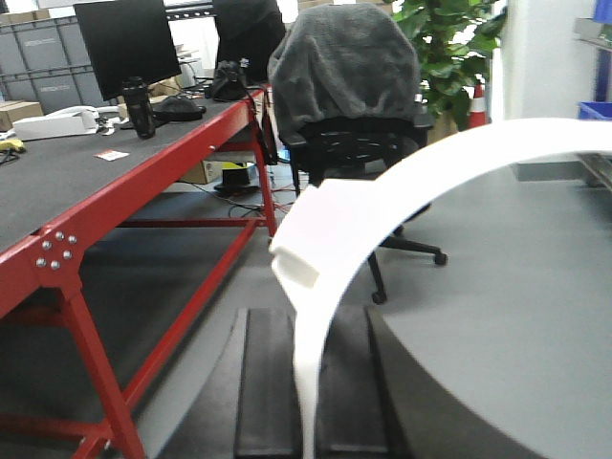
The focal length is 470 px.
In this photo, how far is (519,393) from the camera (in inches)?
54.10

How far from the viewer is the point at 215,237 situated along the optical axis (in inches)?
98.54

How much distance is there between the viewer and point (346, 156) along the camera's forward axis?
6.722 ft

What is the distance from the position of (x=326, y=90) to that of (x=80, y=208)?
1.146 m

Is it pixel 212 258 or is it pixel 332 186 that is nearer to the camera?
pixel 332 186

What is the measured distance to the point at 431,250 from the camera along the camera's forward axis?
198.1 centimetres

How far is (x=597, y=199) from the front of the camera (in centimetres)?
230.9

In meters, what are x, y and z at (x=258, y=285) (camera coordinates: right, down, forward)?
(-0.205, 0.309, 2.075)

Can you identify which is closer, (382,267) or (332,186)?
(332,186)

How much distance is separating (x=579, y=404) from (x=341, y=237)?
1509 millimetres

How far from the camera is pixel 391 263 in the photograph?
2.089m

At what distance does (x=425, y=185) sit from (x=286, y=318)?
0.134 ft

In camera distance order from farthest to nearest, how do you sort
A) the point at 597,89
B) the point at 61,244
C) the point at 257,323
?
1. the point at 597,89
2. the point at 61,244
3. the point at 257,323

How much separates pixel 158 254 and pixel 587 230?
2010 mm

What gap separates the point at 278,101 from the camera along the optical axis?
1.971 m

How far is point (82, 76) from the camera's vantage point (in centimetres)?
214.2

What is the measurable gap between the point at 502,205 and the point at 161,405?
181.7 cm

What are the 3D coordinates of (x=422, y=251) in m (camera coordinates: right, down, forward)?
(0.487, 0.152, 1.994)

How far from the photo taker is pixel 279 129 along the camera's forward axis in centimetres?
198.6

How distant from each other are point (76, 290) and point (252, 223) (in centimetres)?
127.9

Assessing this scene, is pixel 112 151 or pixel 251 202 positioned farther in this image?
pixel 251 202

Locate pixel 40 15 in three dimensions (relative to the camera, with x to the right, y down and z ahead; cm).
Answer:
(-121.9, -91.8, 220.7)

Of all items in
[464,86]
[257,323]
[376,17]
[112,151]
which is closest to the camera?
[257,323]
